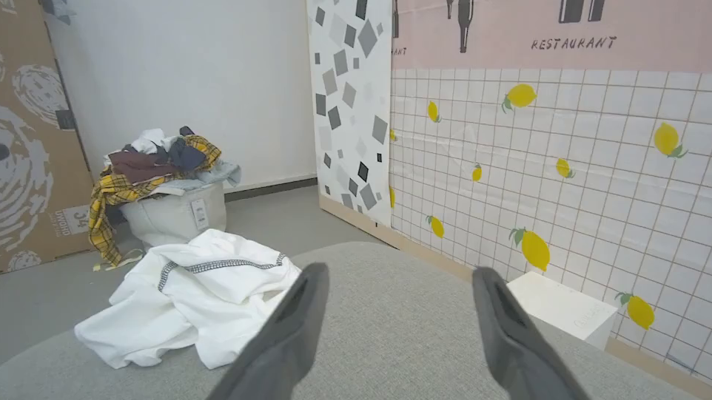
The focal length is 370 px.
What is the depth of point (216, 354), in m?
0.324
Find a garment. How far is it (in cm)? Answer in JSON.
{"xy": [186, 305], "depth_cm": 36.0}
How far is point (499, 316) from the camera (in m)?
0.087
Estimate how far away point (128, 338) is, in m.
0.330
